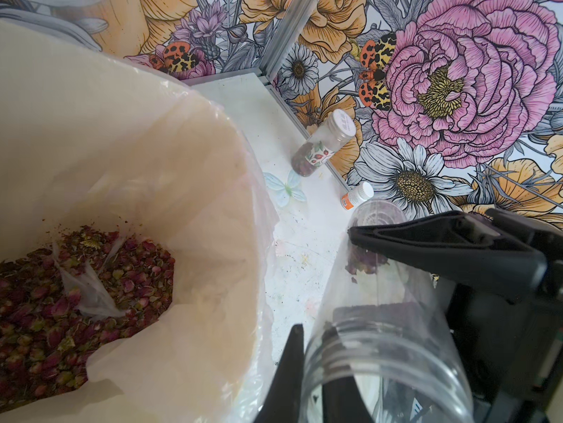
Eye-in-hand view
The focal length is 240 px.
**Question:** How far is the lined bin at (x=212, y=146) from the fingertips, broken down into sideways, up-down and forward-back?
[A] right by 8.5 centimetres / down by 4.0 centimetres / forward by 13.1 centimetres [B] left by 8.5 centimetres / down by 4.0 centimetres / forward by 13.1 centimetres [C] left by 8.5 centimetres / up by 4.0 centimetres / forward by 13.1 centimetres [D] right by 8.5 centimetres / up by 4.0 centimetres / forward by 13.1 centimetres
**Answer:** C

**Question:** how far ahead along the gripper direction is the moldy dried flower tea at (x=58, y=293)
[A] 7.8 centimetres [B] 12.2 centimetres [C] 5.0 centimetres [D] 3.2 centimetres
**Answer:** B

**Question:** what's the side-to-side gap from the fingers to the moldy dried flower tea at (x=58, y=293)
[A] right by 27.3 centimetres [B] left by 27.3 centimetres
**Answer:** B

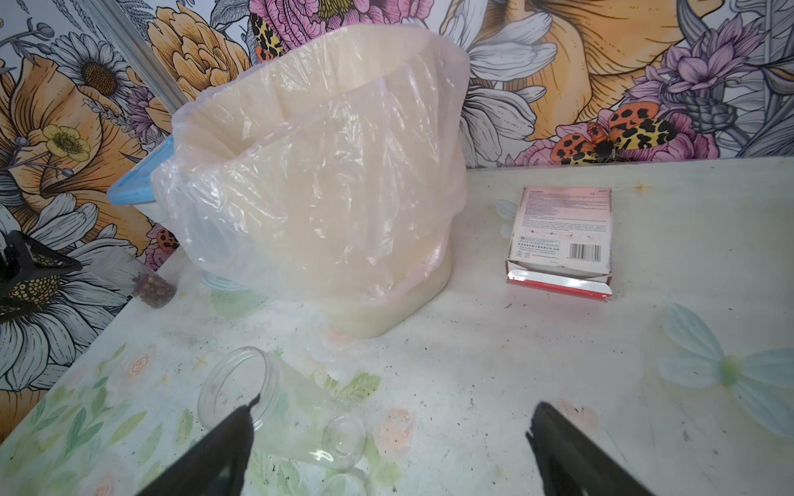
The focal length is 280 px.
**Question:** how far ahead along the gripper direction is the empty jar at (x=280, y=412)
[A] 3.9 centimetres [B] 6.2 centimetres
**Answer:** B

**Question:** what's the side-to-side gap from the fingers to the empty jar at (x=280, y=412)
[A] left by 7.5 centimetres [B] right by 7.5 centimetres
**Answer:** A

